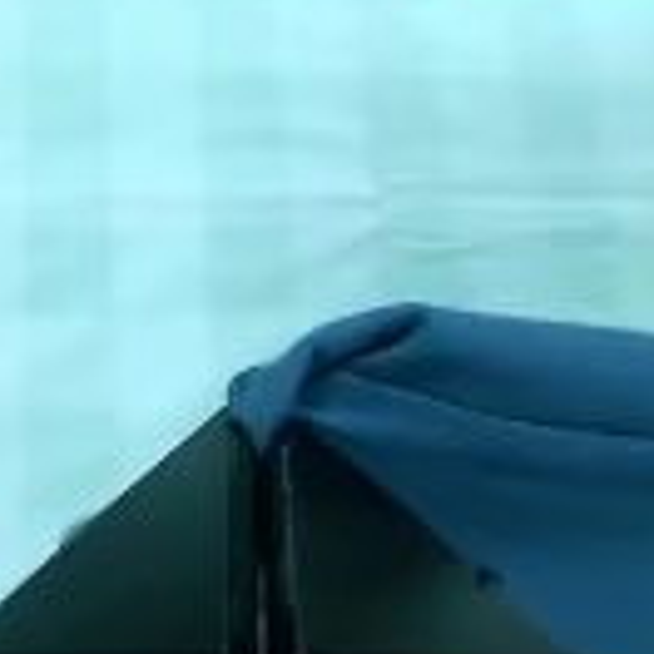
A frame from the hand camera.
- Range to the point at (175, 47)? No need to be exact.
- 54 cm
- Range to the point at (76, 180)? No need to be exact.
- 51 cm
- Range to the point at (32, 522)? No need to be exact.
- 47 cm
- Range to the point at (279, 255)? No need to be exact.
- 52 cm
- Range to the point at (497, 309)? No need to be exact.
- 54 cm
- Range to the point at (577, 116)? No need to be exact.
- 58 cm
